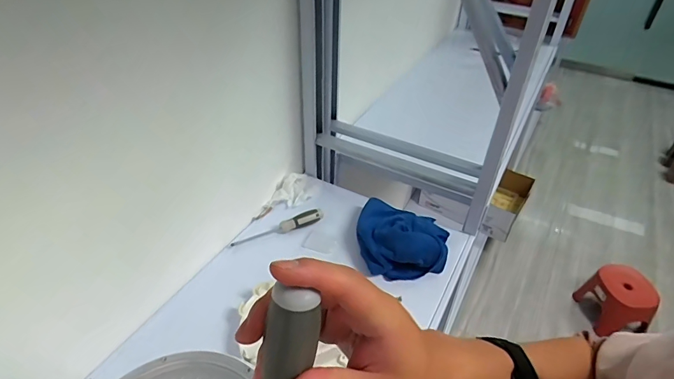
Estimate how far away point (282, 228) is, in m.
0.812
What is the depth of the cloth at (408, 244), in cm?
78.6
